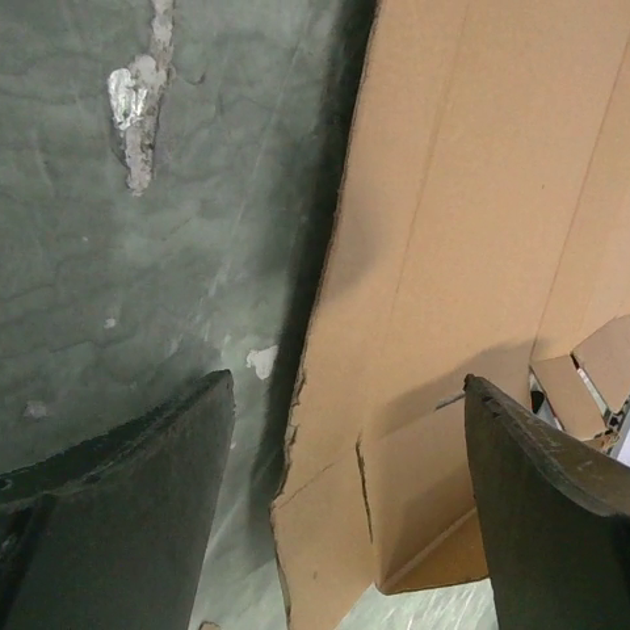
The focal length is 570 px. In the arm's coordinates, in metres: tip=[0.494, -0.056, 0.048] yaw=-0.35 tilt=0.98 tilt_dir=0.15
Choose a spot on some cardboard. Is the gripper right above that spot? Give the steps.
Cardboard: at (532, 108)
Spot straight below the gripper: (265, 347)
Error right in the picture ~ 0.155 m
Error up in the picture ~ 0.052 m
Picture right, in the arm's axes = (cos(yaw), sin(yaw)) = (cos(-0.35), sin(-0.35)) = (0.939, -0.343)
Picture up, in the arm's axes = (-sin(yaw), cos(yaw)) = (0.343, 0.939)
Move = error right * picture right + error up * picture up = 0.155 * (0.939, -0.343) + 0.052 * (0.343, 0.939) = (0.163, -0.004) m
Goal = tip + move = (0.494, -0.056) + (0.163, -0.004) = (0.657, -0.060) m
Length of the move = sqrt(0.163**2 + (-0.004)**2) = 0.163 m
Lined up (within 0.02 m)? 0.163 >= 0.02, so no
